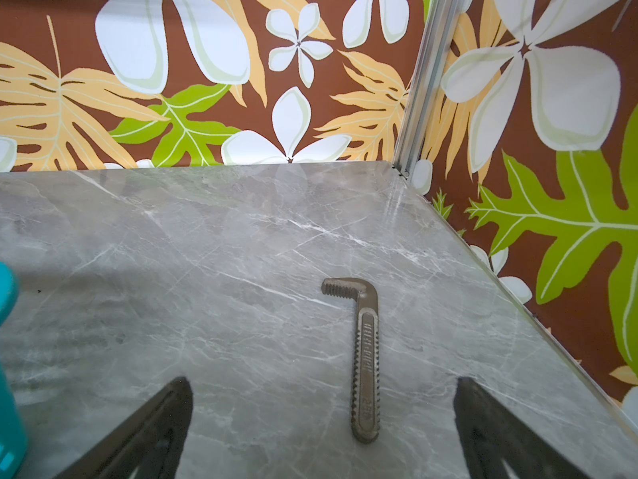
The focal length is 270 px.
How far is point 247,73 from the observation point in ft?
1.30

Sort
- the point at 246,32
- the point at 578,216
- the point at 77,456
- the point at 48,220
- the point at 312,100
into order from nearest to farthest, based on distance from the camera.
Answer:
the point at 77,456 → the point at 578,216 → the point at 48,220 → the point at 246,32 → the point at 312,100

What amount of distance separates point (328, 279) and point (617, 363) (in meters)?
0.27

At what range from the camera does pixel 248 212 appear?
342mm

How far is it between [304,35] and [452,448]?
18.34 inches

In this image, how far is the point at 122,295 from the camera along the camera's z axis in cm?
23.9

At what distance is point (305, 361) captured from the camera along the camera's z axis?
20.8 cm

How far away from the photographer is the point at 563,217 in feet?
0.90

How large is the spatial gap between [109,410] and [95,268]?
138 mm

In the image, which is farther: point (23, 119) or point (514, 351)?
point (23, 119)

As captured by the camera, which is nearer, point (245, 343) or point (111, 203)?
point (245, 343)

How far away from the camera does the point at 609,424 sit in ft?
0.63

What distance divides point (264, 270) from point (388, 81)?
0.37 m

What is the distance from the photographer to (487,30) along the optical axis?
344 millimetres

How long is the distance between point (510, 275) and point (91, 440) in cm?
42.9

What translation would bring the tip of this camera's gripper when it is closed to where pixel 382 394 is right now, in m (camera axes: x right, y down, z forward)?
(0.045, 0.054, 0.099)

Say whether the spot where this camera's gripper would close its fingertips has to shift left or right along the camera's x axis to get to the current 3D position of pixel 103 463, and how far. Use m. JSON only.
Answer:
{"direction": "left", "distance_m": 0.049}

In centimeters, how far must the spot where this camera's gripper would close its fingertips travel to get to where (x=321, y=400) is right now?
10.8

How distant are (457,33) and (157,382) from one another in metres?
0.54

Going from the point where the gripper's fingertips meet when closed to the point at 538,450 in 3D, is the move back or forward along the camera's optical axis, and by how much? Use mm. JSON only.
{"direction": "back", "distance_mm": 33}

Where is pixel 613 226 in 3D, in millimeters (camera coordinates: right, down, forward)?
(259, -11, 234)

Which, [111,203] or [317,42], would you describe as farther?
[317,42]

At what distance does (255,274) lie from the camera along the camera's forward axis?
269mm

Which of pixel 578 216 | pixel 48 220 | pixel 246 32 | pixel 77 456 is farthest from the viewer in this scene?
pixel 246 32

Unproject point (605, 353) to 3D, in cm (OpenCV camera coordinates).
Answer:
(27.0, 10.0, 25.1)

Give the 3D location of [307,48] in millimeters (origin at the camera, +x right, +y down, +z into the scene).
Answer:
(-17, -263, 397)

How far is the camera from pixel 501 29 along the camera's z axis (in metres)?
0.33
